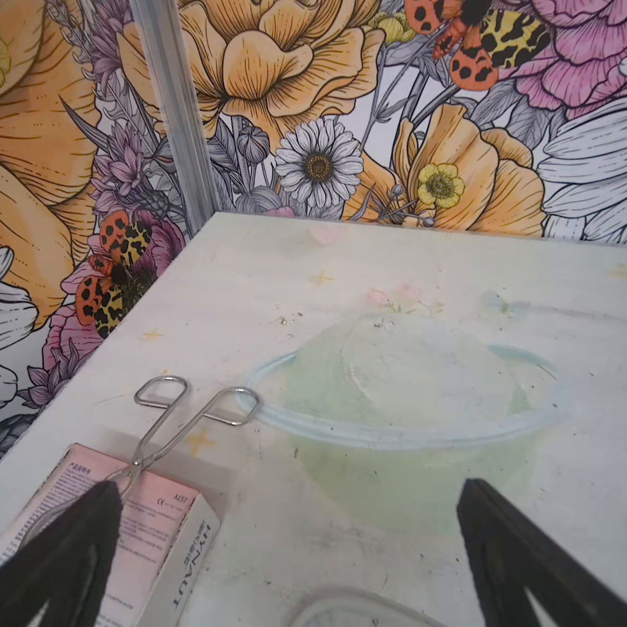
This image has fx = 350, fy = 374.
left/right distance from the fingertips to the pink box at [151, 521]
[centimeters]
Left: 8.1 centimeters
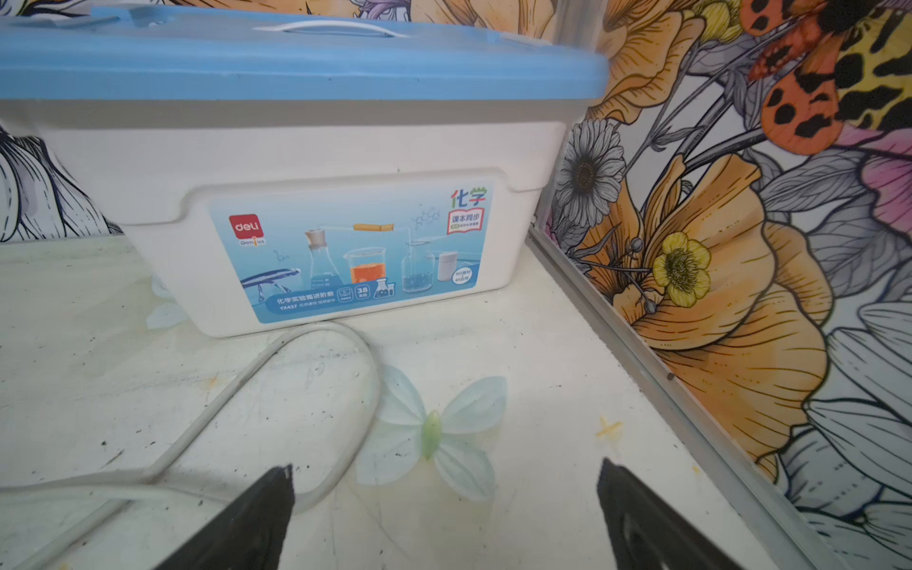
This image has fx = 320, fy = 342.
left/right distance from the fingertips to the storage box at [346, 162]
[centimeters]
Left: 6.0 centimeters
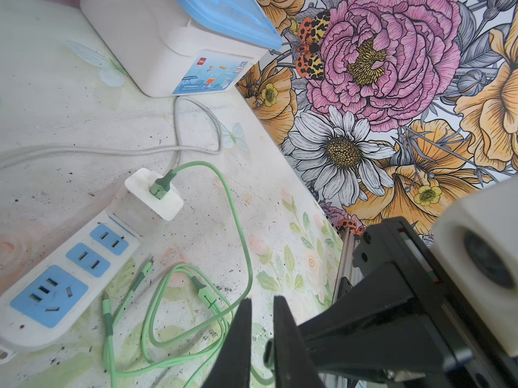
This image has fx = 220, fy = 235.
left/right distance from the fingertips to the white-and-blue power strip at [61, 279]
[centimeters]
Left: 17.5 centimeters
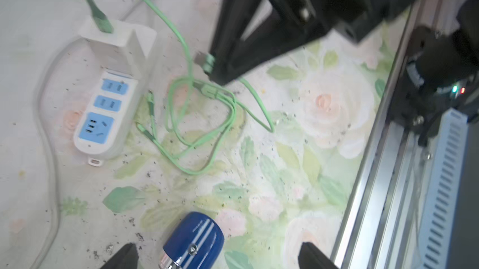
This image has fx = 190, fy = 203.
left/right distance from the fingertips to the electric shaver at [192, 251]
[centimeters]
Left: 3.0 centimeters
